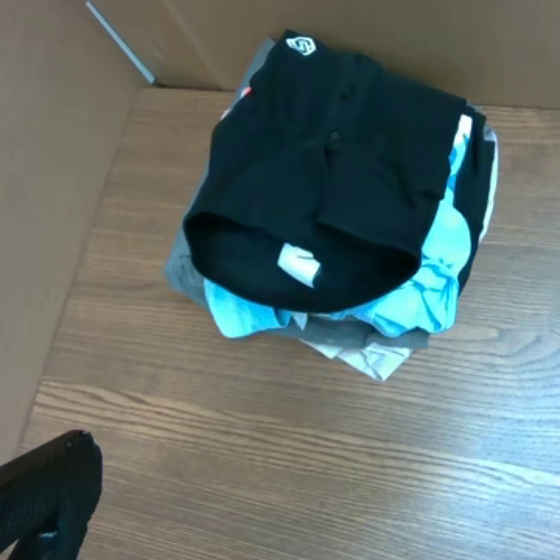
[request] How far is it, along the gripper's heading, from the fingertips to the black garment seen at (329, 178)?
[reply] 281 mm
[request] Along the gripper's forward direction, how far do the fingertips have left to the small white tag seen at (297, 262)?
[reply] 257 mm
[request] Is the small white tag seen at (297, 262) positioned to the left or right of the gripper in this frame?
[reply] left
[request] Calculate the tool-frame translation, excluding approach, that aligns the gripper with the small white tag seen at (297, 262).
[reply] 31 mm left and 73 mm down
